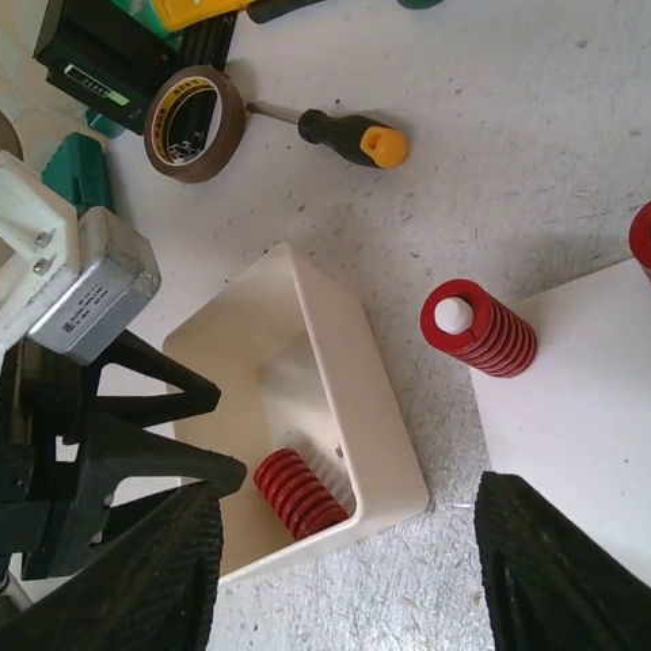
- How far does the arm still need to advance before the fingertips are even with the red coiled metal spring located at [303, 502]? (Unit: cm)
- about 13.4 centimetres
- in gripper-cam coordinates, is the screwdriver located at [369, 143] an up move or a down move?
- up
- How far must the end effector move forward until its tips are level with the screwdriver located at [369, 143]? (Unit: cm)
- about 26.1 centimetres
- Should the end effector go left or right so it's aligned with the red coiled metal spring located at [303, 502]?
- left
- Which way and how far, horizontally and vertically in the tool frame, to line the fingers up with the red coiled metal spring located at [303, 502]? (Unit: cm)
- left by 2.0 centimetres; down by 13.7 centimetres
